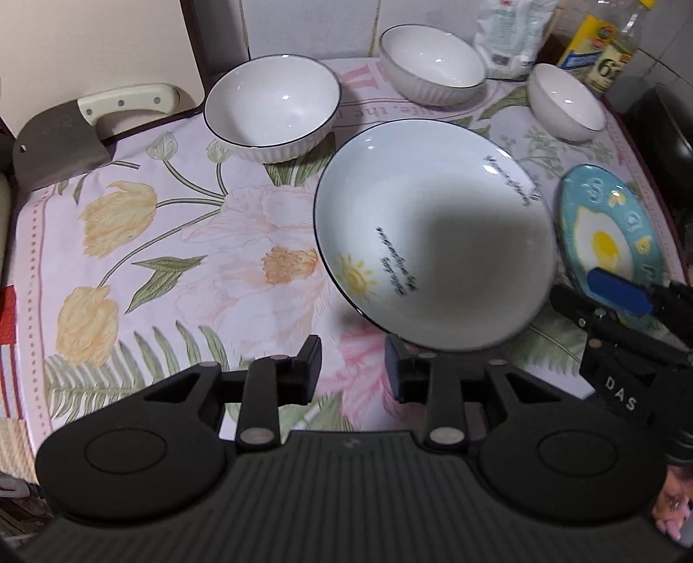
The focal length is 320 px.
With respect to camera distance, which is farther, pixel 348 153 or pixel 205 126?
pixel 205 126

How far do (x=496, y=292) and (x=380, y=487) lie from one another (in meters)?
0.220

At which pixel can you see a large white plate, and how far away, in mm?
(433,234), 256 mm

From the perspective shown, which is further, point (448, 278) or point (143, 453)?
point (448, 278)

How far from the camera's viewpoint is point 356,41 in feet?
1.050

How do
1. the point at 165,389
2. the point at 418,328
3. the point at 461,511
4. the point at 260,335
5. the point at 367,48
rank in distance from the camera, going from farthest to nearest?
the point at 367,48 > the point at 260,335 > the point at 418,328 > the point at 165,389 > the point at 461,511

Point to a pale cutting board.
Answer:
(108, 43)

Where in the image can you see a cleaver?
(56,139)

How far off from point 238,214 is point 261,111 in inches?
4.31

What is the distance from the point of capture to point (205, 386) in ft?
0.259

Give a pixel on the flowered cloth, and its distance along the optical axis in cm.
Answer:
(173, 260), 25.0 cm

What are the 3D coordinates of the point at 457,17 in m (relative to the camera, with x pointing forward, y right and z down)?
(0.294, 0.134, -0.310)

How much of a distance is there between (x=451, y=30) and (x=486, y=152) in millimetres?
203

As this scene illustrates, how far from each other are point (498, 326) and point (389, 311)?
0.267 ft

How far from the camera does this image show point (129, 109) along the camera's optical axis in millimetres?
236

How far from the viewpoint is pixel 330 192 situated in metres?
0.242

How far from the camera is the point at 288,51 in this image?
1.034 ft

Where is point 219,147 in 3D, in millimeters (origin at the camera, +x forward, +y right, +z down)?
(285, -127, -118)

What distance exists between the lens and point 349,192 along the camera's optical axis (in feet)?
0.828

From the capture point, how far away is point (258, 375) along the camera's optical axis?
8.9 cm

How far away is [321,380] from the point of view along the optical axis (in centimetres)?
23.3
